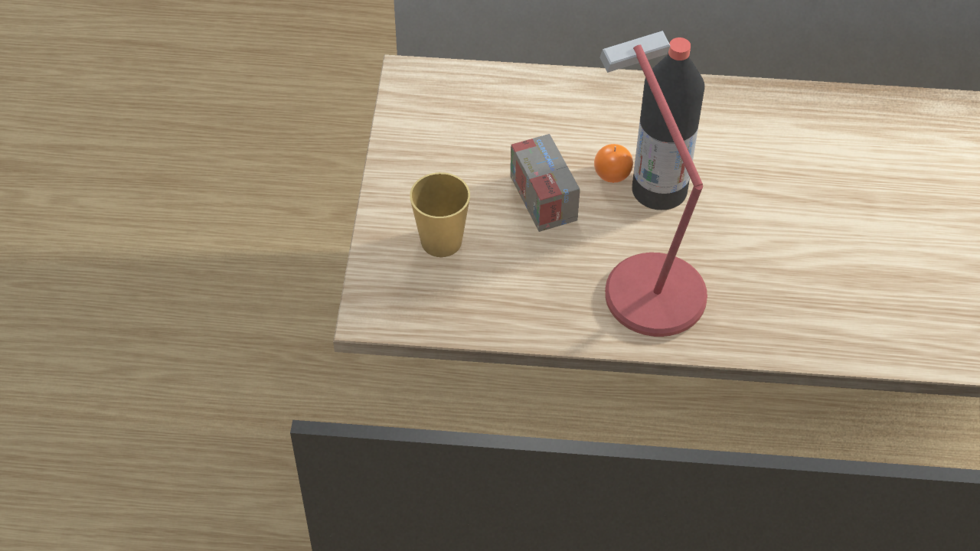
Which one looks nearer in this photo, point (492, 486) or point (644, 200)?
point (492, 486)

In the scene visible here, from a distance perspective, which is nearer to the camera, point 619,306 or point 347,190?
point 619,306

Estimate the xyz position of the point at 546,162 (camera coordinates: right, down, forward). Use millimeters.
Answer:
(86, -173, 2338)

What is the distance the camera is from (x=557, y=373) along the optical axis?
10.399 feet

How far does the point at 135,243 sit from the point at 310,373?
1.764 ft

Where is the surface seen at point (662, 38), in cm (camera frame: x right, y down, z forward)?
(23.2, -31.8, 204.6)

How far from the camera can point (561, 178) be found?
7.604 feet

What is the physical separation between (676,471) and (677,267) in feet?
1.374

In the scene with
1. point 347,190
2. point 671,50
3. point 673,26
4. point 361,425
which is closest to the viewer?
point 361,425

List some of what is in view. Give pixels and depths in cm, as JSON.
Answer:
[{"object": "bottle", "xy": [655, 142], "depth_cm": 226.6}]

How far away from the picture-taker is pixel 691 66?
218.4cm

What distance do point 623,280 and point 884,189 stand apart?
1.535 ft

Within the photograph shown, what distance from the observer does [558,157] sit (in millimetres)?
2344

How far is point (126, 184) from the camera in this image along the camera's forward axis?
3.481 m

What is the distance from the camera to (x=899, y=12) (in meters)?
2.683

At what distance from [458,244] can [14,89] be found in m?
1.782

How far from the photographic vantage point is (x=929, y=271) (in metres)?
2.309

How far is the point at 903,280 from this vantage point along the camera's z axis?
90.47 inches
